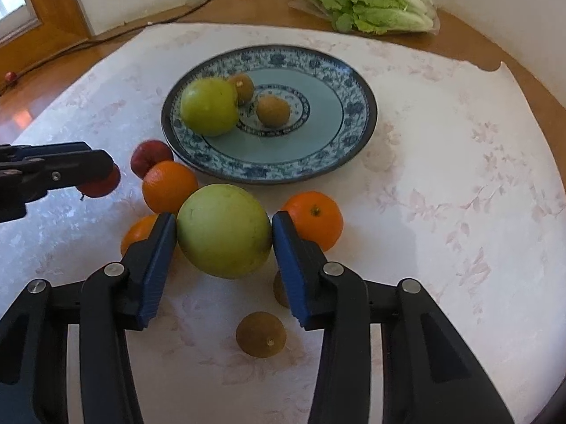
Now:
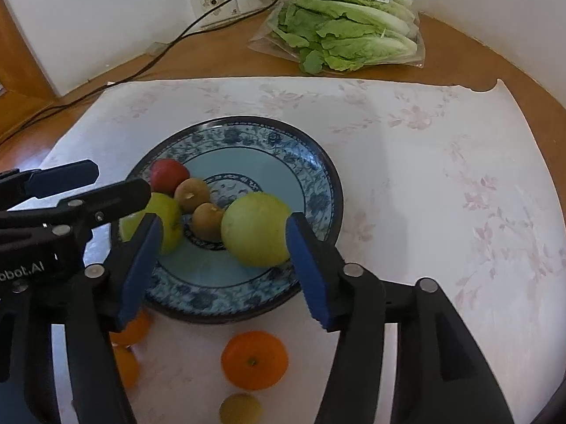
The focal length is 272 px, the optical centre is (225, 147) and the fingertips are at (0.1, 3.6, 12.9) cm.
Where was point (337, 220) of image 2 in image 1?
[371, 119]
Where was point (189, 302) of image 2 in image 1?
[243, 173]
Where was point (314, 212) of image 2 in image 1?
[351, 114]
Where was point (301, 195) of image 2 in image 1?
[339, 104]
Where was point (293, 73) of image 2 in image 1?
[326, 29]
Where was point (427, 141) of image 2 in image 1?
[440, 88]
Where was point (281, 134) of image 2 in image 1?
[321, 60]
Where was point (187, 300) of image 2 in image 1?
[240, 172]
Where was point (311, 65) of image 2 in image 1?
[342, 24]
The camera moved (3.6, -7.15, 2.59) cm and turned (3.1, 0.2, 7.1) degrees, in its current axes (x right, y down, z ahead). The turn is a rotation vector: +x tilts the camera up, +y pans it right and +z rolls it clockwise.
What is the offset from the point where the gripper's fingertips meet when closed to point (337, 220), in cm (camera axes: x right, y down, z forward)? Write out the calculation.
Same point in image 1: (371, 119)
Lens distortion: too large to triangulate
Estimated depth ≈ 15.4 cm
Right of the camera ≈ 6.9 cm
Down from the camera ≈ 4.5 cm
From the fingertips = (right, down, depth) - fingertips = (6.9, 4.5, 15.4) - (0.1, 3.6, 12.9) = (6.8, 0.9, 2.5) cm
Between the fingers? no
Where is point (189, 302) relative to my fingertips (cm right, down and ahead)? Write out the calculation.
Same point in image 1: (243, 173)
Lens distortion: too large to triangulate
Estimated depth ≈ 14.8 cm
Right of the camera ≈ -2.2 cm
Down from the camera ≈ 9.7 cm
From the fingertips = (right, down, depth) - fingertips = (-2.2, 9.7, 14.8) - (0.1, 3.6, 12.9) = (-2.3, 6.1, 1.9) cm
Between the fingers? no
